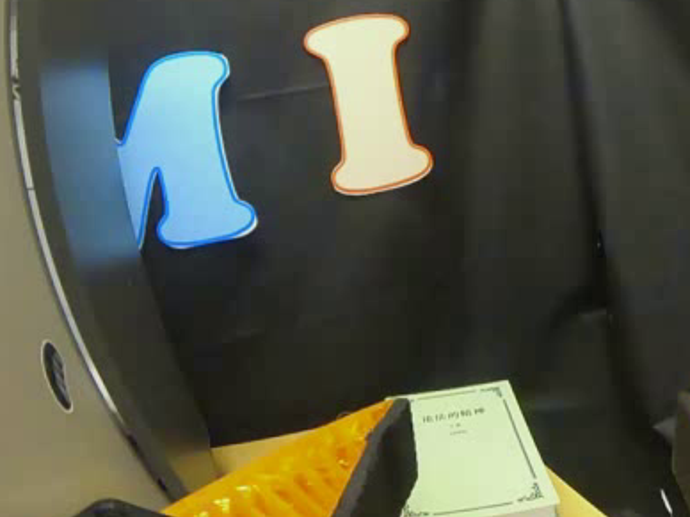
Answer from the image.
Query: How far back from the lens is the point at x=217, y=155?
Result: Approximately 75.4 cm
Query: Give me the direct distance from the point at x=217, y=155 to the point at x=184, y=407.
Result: Approximately 37.2 cm
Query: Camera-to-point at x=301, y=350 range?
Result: Approximately 87.6 cm
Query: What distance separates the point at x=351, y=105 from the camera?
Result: Approximately 81.7 cm
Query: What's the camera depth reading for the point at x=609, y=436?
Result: Approximately 91.8 cm
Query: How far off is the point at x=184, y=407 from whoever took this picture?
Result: Approximately 59.6 cm
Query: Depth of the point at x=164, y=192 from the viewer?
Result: Approximately 74.2 cm
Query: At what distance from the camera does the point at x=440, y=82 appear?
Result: Approximately 85.1 cm
